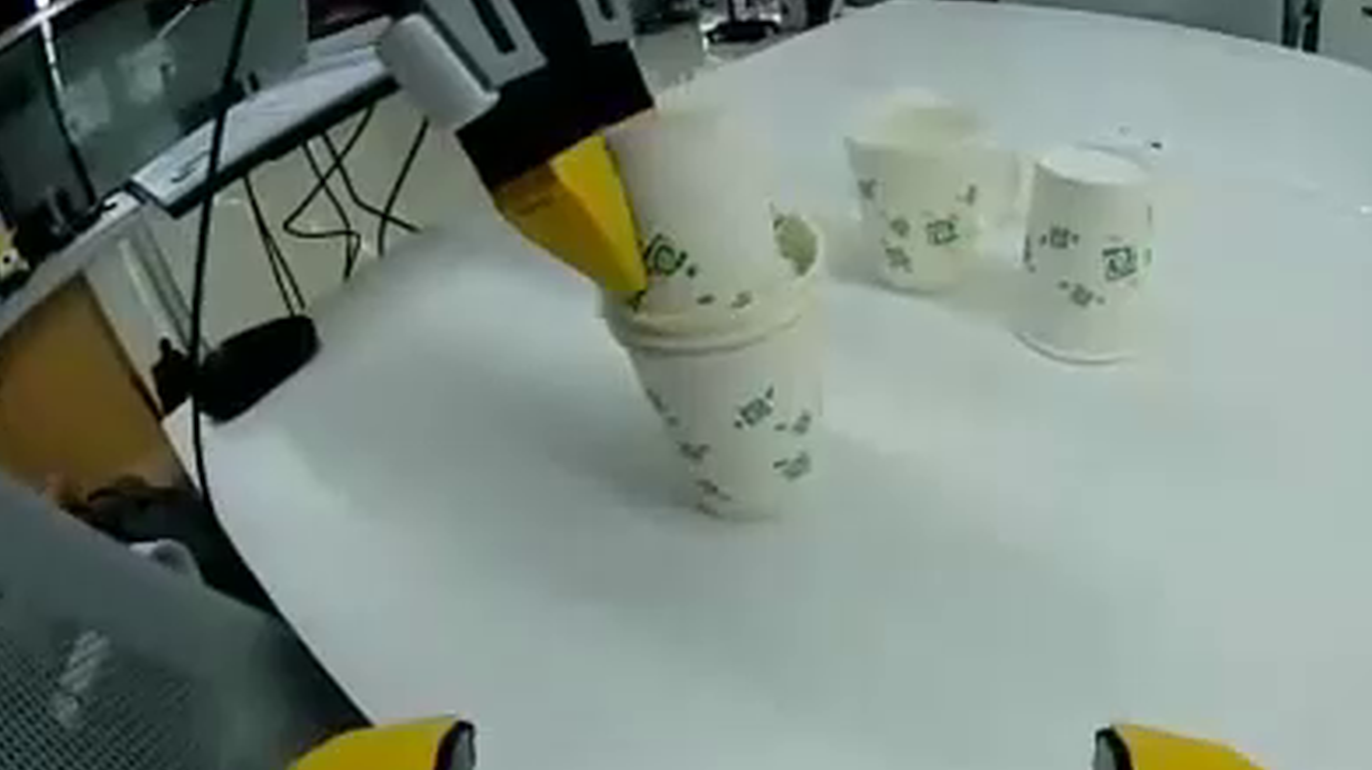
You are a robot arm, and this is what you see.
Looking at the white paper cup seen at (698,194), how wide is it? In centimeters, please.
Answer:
3.7 centimeters
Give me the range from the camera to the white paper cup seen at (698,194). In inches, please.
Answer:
7.4 inches
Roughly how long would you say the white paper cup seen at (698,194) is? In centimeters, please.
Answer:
5.7 centimeters
